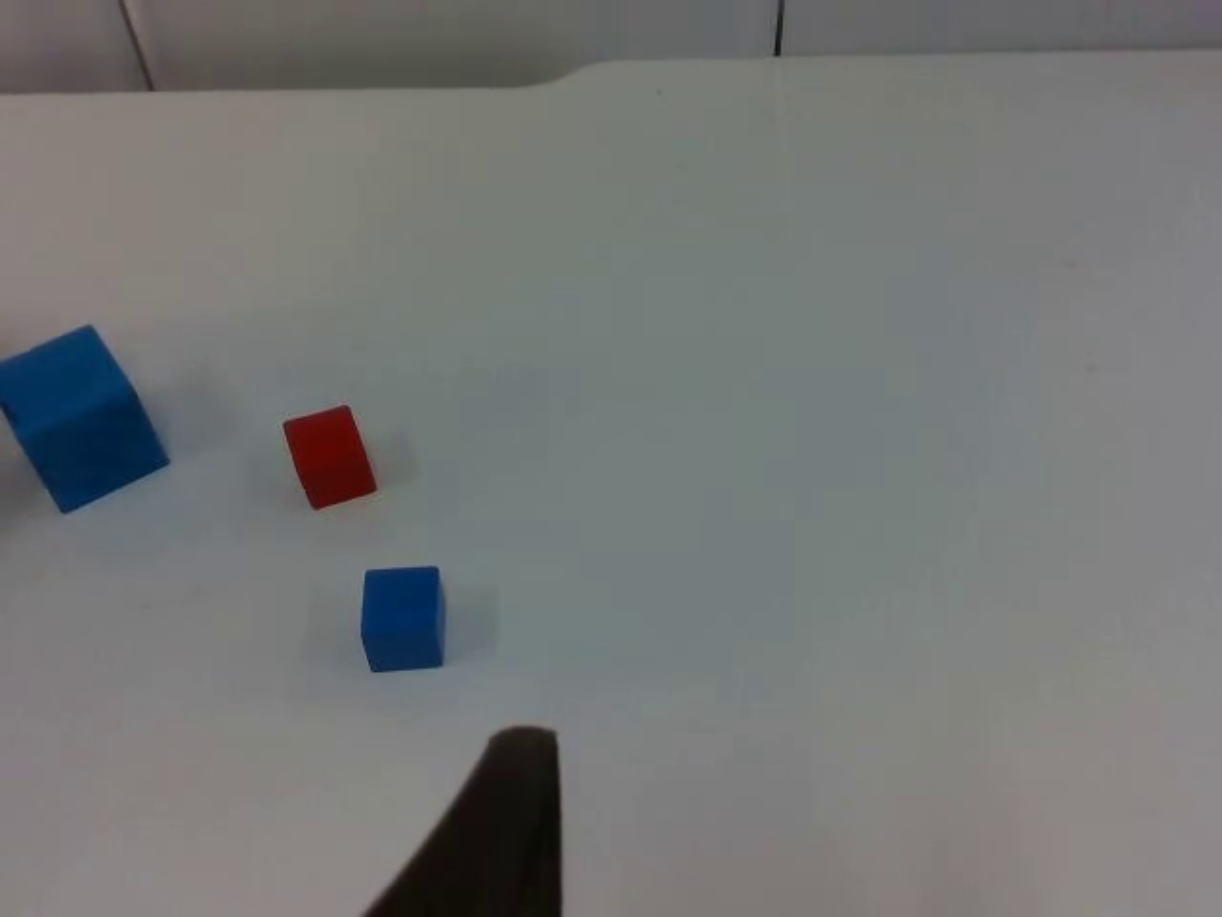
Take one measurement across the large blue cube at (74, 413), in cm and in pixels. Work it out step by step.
True span ≈ 6.9 cm
Opposite edges: (40, 344), (113, 491)
Apparent span = √((113 − 40)² + (491 − 344)²) = 164 px
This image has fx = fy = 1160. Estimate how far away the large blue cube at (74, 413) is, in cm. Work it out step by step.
Distance = focal length × true span / apparent span = 1160 × 6.9 / 164 = 48.8 cm
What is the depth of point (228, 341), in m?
0.575
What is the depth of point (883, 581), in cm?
47.2
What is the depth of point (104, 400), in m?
0.481
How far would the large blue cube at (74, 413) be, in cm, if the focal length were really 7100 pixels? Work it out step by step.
Distance = focal length × true span / apparent span = 7100 × 6.9 / 164 = 298.7 cm
